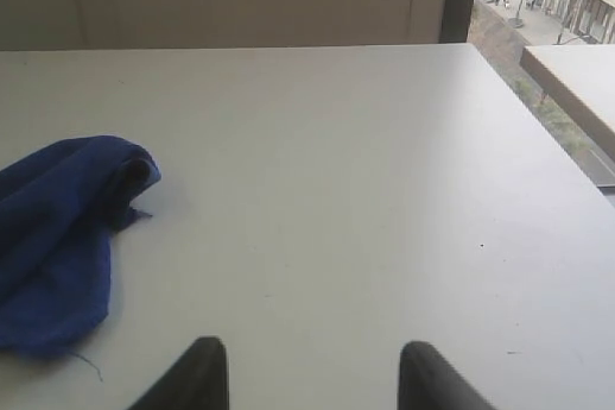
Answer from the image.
> Right or left: which way to slide the gripper toward the blue towel at (21, 240)? Format: JSON
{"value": "left"}
> How far ahead of the fingertips, in the direction they point, is the blue towel at (21, 240)? Report lengths in centimeters. Format: JSON
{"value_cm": 23.8}
